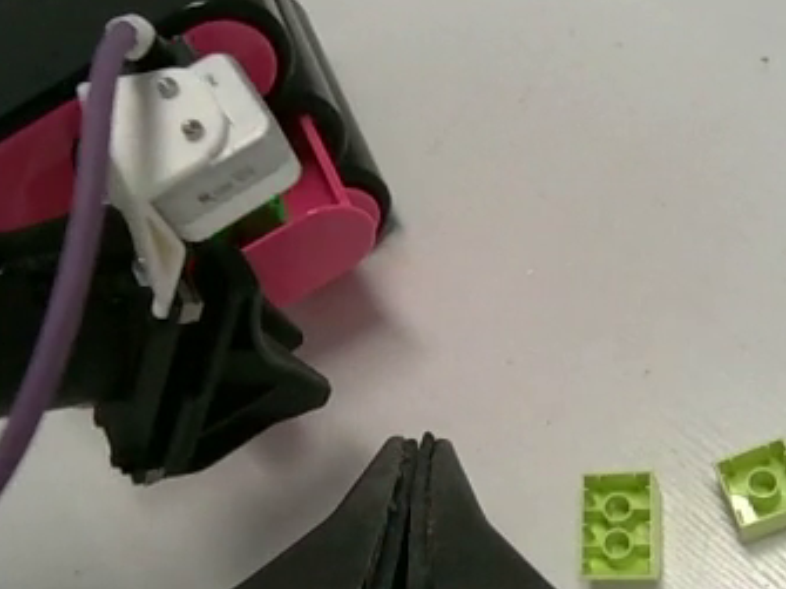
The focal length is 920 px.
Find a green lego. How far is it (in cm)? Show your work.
Location: (768, 496)
Edge pixels: (753, 451), (780, 529)
Span in the image = √((780 - 753)² + (529 - 451)²) = 83 px
Actual span ≈ 3.5 cm
Depth = focal length · actual span / span in the image = 920 · 3.5 / 83 = 38.8 cm
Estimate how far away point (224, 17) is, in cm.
40.4
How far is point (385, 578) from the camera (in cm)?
9.0
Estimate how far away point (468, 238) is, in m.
0.52
